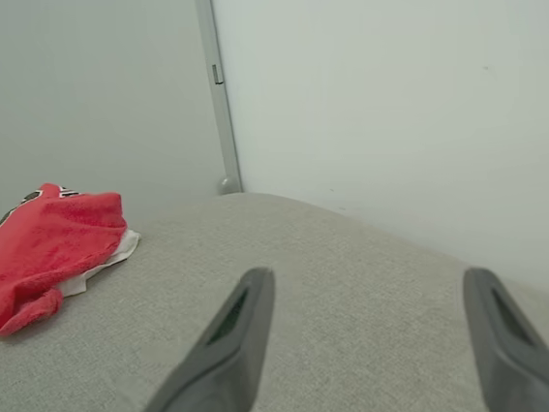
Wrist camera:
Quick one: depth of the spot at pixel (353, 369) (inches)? Roughly 12.3 inches.
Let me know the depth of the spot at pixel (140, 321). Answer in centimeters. 39.8 centimeters, roughly.
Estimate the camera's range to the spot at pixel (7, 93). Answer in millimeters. Its depth is about 777 millimeters.
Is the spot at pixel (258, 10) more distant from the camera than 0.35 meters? yes
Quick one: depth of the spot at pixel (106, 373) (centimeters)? It's 34.5 centimeters away.
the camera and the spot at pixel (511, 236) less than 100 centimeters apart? yes
